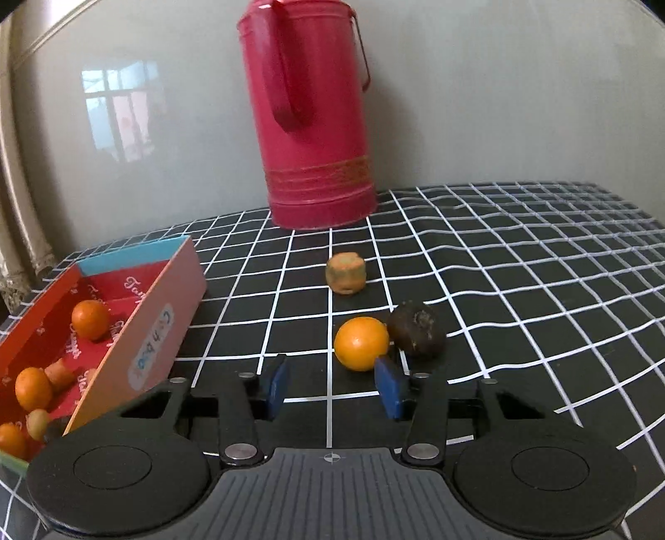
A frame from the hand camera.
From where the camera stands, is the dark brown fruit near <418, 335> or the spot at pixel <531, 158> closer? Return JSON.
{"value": "dark brown fruit near <418, 335>"}
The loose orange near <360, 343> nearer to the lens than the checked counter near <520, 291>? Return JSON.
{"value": true}
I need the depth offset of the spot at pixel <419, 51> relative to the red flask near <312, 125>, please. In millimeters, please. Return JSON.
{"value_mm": 60}
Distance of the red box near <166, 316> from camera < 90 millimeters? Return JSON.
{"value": false}
